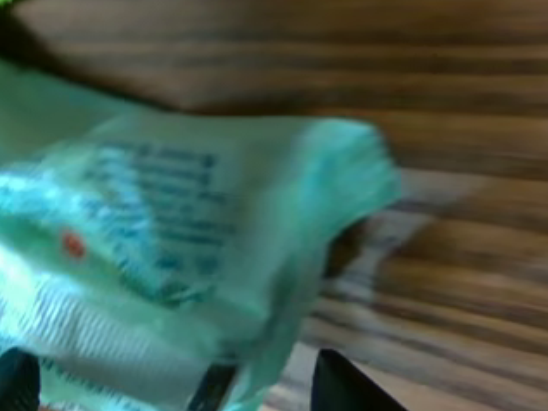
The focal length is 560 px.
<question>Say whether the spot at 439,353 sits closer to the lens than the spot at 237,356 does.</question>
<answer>no</answer>
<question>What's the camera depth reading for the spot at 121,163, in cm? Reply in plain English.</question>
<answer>It's 8.3 cm away.</answer>
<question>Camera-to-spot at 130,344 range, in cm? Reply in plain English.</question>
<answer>Approximately 8.4 cm.</answer>
